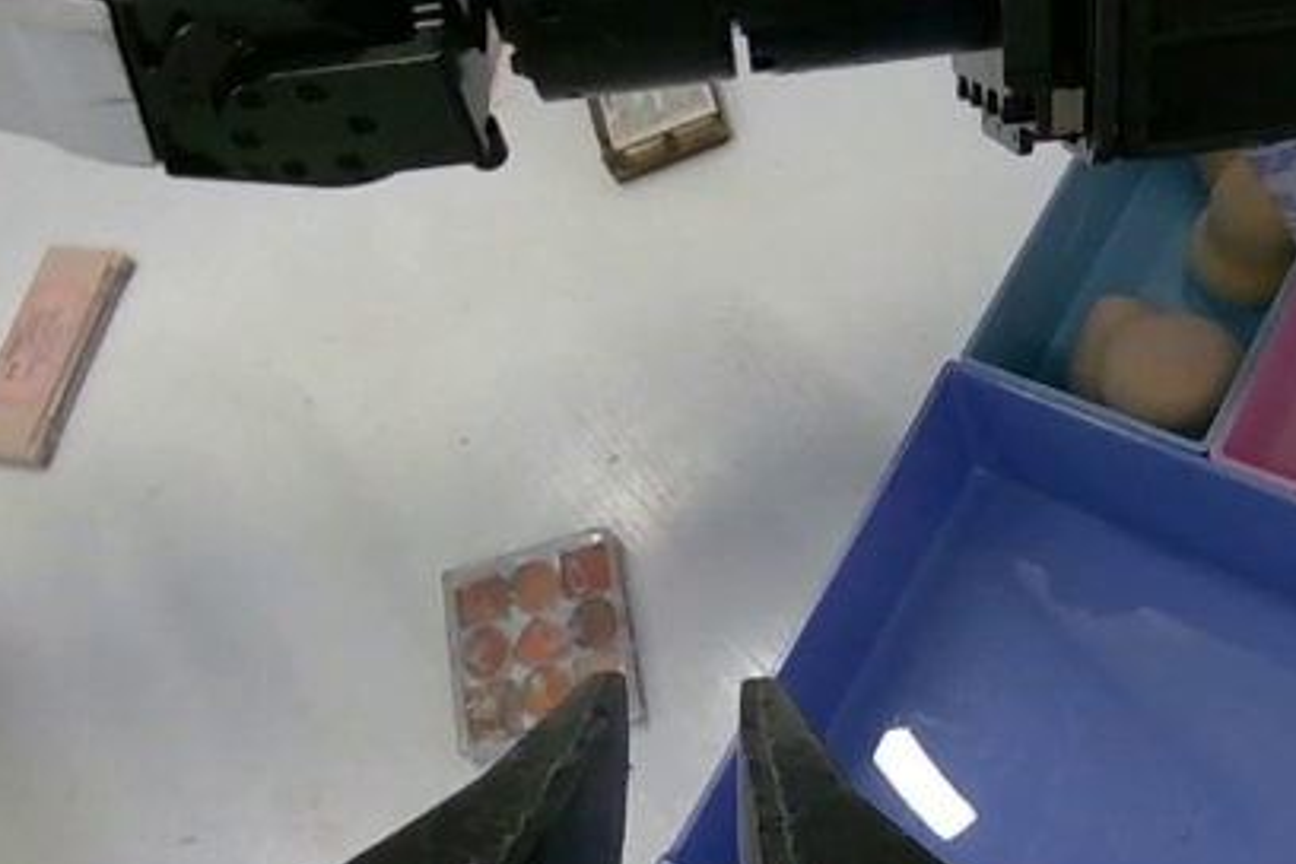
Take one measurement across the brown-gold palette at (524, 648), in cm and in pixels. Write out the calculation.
True size ≈ 6.9 cm
Edge pixels: (452, 668), (630, 619)
Size in the image = √((630 − 452)² + (668 − 619)²) = 185 px
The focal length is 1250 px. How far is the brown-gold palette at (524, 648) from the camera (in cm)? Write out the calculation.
Distance from the camera = focal length × true size / size in the image = 1250 × 6.9 / 185 = 46.6 cm
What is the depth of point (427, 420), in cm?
49.5
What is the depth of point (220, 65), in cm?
26.2
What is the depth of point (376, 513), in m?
0.485
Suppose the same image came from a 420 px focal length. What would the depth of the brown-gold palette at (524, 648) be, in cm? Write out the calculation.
Distance from the camera = focal length × true size / size in the image = 420 × 6.9 / 185 = 15.7 cm
